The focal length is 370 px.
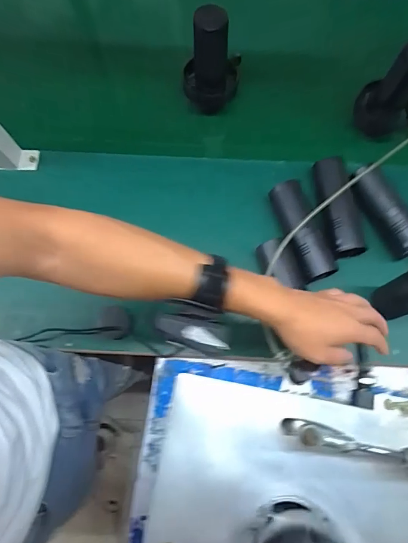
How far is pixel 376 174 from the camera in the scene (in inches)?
23.19

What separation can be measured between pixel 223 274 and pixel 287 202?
0.305 meters

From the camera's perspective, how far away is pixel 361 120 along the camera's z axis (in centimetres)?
67.4

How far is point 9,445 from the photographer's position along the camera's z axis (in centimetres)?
38.3

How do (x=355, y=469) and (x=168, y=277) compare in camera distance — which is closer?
(x=168, y=277)

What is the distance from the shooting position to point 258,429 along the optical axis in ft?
1.342

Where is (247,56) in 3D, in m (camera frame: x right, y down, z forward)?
(0.090, -0.428, 0.742)

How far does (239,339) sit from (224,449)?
0.607ft

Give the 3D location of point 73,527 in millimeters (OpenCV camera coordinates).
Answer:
(-400, 799, 1154)

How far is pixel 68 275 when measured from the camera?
1.077 feet

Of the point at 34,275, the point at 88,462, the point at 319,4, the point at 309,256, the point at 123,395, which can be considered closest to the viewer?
the point at 34,275

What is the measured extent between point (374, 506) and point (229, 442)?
162mm

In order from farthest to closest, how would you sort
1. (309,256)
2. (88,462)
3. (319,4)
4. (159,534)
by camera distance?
(319,4), (88,462), (309,256), (159,534)

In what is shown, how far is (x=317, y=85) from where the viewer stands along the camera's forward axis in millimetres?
751

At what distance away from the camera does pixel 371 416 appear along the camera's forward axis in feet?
1.324

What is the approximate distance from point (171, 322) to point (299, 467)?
0.214 m

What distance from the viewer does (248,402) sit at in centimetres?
42.0

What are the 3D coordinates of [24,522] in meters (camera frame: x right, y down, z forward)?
(-0.207, 0.293, 0.435)

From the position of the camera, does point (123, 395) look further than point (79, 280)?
Yes

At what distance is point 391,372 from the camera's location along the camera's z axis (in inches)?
22.23

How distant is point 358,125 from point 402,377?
0.456 meters

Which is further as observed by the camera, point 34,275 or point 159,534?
point 159,534

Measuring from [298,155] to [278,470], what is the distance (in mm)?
553
